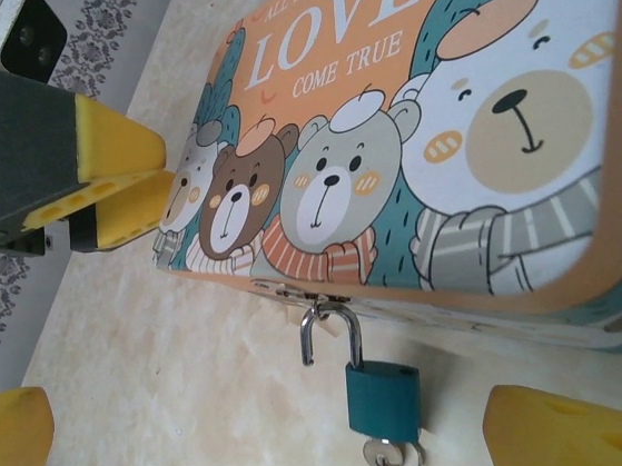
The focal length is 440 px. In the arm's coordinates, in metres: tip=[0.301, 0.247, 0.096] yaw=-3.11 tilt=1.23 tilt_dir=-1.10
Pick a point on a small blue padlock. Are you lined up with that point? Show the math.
Small blue padlock: at (383, 389)
Spot straight below the gripper: (470, 443)
Gap right in the picture: about -0.013 m
Gap up in the picture: about 0.016 m
Picture right, in the arm's axes = (cos(yaw), sin(yaw)) = (cos(-3.11), sin(-3.11)) = (-1.000, -0.032)
Picture up, in the arm's axes = (-sin(yaw), cos(yaw)) = (0.032, -1.000)
Move = gap right * picture right + gap up * picture up = -0.013 * (-1.000, -0.032) + 0.016 * (0.032, -1.000) = (0.014, -0.016) m
Target = tip + move = (0.301, 0.247) + (0.014, -0.016) = (0.315, 0.231) m
Length of the move = sqrt(0.014^2 + (-0.016)^2) = 0.021 m
Lined up (within 0.02 m)? 0.021 >= 0.02, so no
